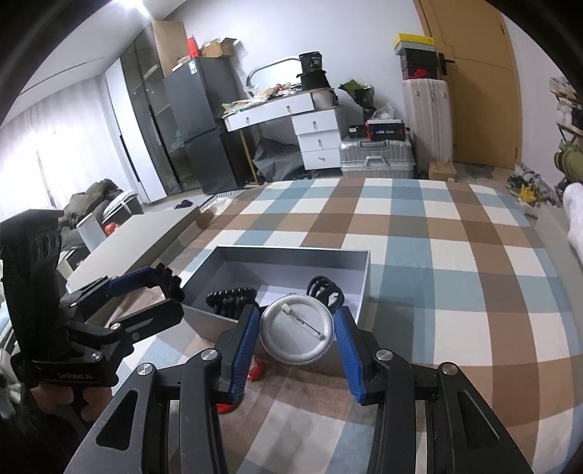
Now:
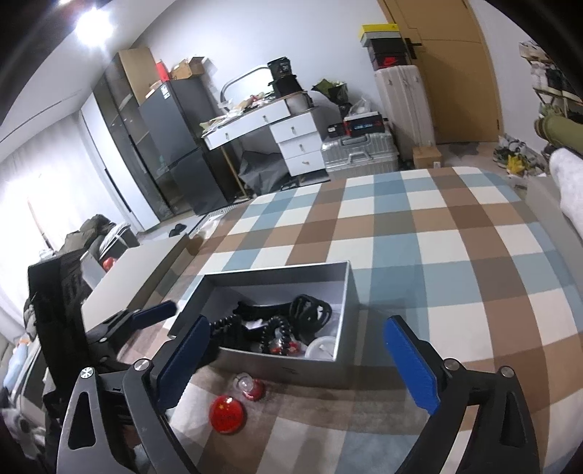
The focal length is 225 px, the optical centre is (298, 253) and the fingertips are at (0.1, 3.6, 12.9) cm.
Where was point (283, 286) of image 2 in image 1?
[297, 268]
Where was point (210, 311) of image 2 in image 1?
[218, 283]
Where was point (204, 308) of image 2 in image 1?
[212, 279]
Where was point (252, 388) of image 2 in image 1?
[253, 367]
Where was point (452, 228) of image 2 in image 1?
[463, 240]
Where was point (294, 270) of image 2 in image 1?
[312, 253]
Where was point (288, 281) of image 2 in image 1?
[302, 264]
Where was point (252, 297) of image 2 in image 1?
[262, 275]
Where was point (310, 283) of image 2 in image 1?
[325, 269]
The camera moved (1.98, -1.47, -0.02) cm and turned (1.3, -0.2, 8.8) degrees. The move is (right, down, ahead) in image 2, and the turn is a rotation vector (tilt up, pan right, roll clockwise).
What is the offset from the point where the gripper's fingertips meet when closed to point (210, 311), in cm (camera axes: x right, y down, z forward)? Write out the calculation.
Match in image 1: (218, 283)
Lens distortion: too large to triangulate
Depth ≈ 26.6 cm
Right of the camera ≈ -11.2 cm
Down from the camera ≈ 7.5 cm
From the fingertips = (right, down, depth) − fingertips = (-11.2, 7.5, 26.6) − (0.1, 3.6, 12.9) = (-11.3, 3.9, 13.7) cm
Between the fingers? no
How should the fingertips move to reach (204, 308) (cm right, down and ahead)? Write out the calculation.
Match in image 1: (212, 279)
Lens distortion: too large to triangulate
Depth ≈ 25.9 cm
Right of the camera ≈ -11.7 cm
Down from the camera ≈ 6.9 cm
From the fingertips = (right, down, depth) − fingertips = (-11.7, 6.9, 25.9) − (0.1, 3.6, 12.9) = (-11.8, 3.3, 13.0) cm
Between the fingers? no
